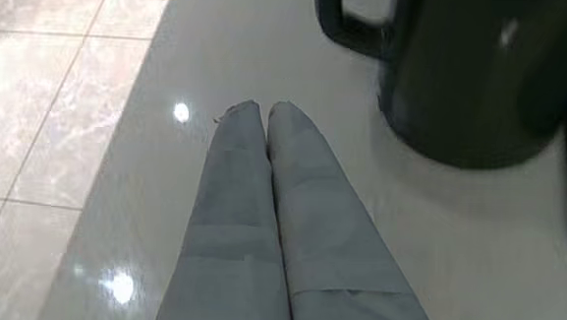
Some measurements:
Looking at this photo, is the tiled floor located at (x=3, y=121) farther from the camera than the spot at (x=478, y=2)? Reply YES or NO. YES
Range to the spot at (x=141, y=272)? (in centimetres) Around 46.0 centimetres.
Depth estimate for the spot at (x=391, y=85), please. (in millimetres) The depth is 491 millimetres.
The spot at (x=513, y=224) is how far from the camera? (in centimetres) About 47.6 centimetres.
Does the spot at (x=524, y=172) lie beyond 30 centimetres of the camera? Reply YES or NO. YES
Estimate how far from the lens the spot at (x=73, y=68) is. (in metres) Depth: 1.859 metres.
